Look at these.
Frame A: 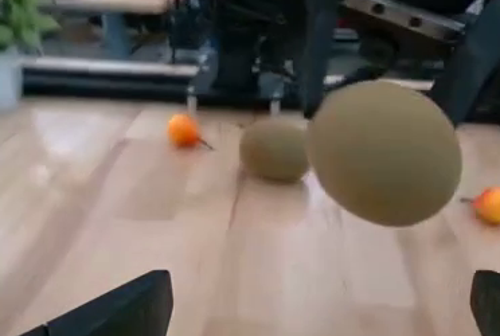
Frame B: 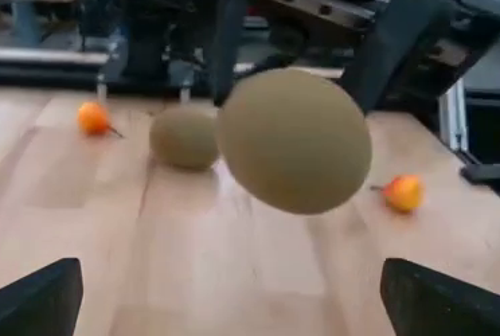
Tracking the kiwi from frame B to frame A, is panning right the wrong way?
No

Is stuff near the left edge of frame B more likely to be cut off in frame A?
No

